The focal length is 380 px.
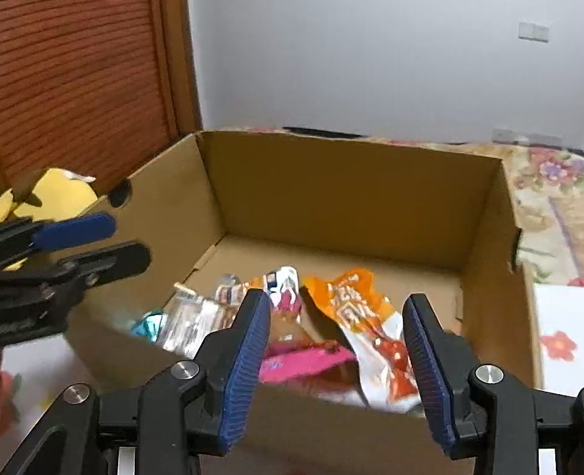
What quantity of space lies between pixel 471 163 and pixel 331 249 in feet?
0.562

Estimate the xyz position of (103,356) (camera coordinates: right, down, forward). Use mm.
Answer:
(-130, 83, 227)

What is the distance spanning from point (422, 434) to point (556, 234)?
35.11 inches

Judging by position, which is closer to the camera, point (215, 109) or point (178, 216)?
point (178, 216)

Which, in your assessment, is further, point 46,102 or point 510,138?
point 510,138

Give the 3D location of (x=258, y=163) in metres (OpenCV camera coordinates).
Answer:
(-0.035, -0.073, 0.375)

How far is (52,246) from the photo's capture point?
21.1 cm

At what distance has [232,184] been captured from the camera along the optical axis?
402 millimetres

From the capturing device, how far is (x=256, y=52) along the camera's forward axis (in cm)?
199.2

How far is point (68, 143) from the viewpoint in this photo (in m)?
0.849

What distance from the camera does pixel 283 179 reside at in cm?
37.3

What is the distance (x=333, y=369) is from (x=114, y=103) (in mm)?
1036

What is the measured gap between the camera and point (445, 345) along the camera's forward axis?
0.087 m

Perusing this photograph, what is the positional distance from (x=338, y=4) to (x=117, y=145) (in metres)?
1.374

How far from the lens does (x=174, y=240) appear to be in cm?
35.8

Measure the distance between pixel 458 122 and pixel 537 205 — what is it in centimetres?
111.0

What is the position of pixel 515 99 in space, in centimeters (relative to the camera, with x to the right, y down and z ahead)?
(117.9, -72.1, 165.2)

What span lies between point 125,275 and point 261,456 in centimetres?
14.7

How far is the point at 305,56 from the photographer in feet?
6.287

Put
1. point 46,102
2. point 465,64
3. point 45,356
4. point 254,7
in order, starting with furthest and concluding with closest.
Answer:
point 254,7
point 465,64
point 46,102
point 45,356

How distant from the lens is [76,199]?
664 mm

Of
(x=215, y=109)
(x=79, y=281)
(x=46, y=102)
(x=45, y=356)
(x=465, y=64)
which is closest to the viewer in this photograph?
(x=79, y=281)

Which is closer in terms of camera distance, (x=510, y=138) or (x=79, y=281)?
(x=79, y=281)
